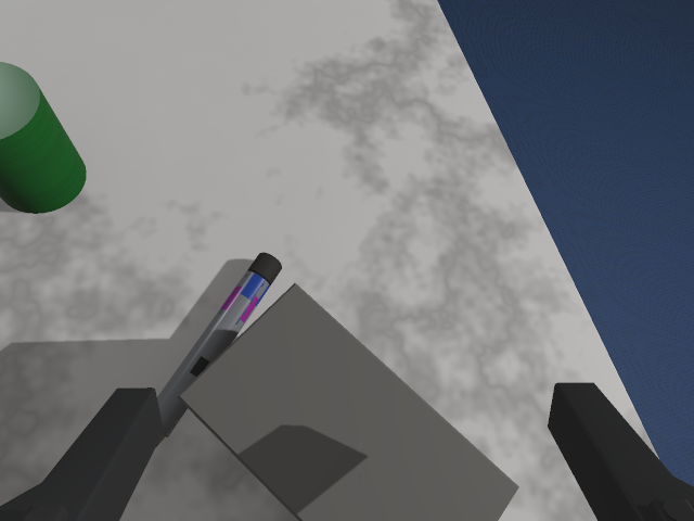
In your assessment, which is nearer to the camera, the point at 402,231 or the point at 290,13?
the point at 402,231

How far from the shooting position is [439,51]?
316 mm

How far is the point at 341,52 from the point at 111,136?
14.2 centimetres

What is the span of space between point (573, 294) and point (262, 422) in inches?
7.35

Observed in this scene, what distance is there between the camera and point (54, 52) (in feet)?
0.893

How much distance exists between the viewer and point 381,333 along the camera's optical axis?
0.777ft

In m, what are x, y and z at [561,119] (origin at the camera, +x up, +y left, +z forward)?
(0.396, -0.604, 1.390)

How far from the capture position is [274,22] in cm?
30.5

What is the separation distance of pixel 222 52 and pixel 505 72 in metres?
1.330

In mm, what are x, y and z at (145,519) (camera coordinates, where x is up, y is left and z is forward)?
(-101, 79, 193)

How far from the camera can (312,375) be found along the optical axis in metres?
0.154

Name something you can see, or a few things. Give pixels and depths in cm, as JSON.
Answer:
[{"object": "marker", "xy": [217, 337], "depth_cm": 21.2}, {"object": "cylinder", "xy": [34, 148], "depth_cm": 20.1}, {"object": "box", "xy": [338, 426], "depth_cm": 14.9}]

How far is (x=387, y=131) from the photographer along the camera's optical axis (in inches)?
11.20

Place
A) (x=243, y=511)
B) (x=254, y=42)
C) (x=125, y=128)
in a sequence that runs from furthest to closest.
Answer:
(x=254, y=42) > (x=125, y=128) > (x=243, y=511)

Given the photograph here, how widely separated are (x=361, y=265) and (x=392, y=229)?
0.027 m

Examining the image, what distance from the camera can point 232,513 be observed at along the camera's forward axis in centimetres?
19.8

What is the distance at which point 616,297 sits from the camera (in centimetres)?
119.0

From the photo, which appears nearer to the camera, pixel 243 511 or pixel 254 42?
pixel 243 511
